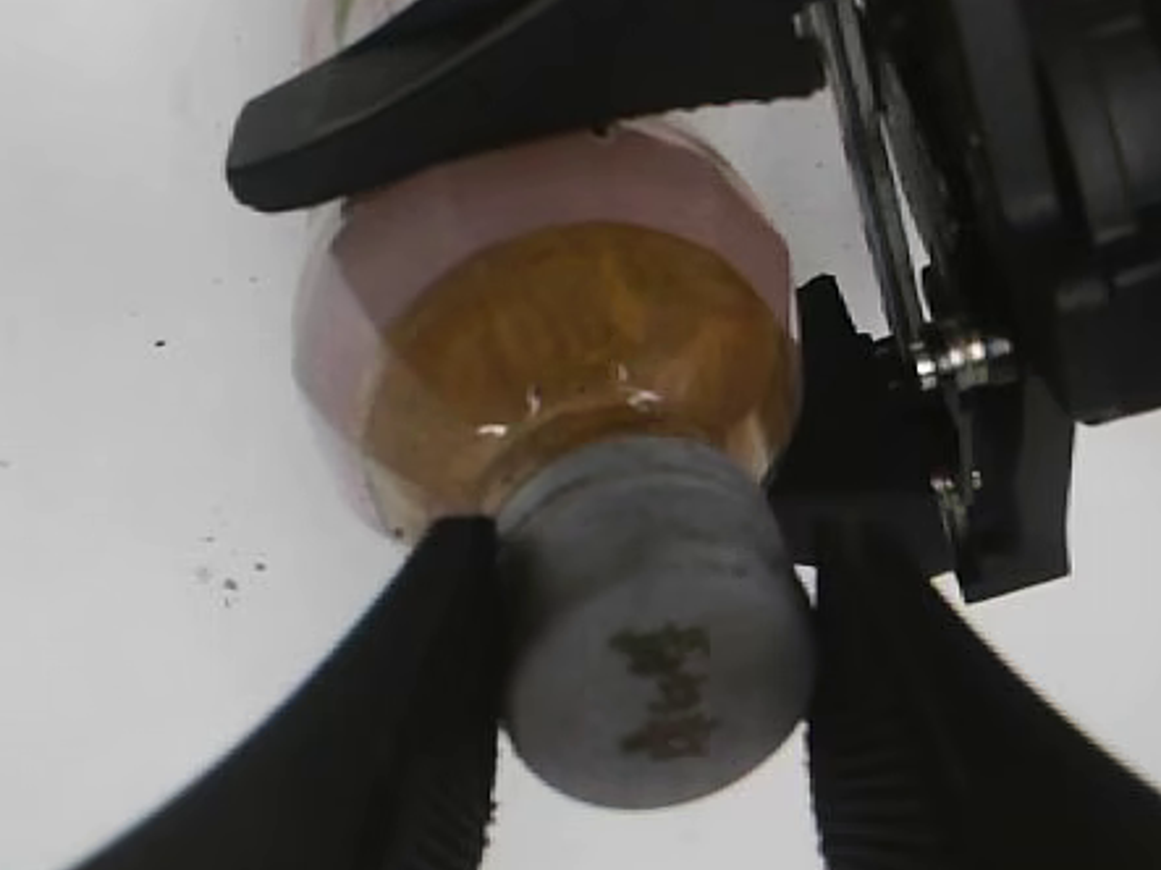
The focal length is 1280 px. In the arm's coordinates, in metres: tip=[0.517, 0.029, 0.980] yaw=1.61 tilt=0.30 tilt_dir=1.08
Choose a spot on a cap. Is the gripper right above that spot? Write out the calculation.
Cap: at (656, 664)
Where the gripper would land: (662, 622)
Offset right in the picture ≈ -0.004 m
Offset up in the picture ≈ 0.007 m, ignoring height (the point only appears below the landing spot because of the viewpoint)
Picture right, in the arm's axes = (cos(yaw), sin(yaw)) = (cos(1.61), sin(1.61)) = (-0.039, 0.999)
Picture up, in the arm's axes = (-sin(yaw), cos(yaw)) = (-0.999, -0.039)
Move = offset right * picture right + offset up * picture up = -0.004 * (-0.039, 0.999) + 0.007 * (-0.999, -0.039) = (-0.007, -0.004) m
New position = tip + move = (0.517, 0.029) + (-0.007, -0.004) = (0.510, 0.025) m
Distance to move = sqrt((-0.007)^2 + (-0.004)^2) = 0.008 m
Lined up (within 0.02 m)? 0.008 < 0.02, so yes
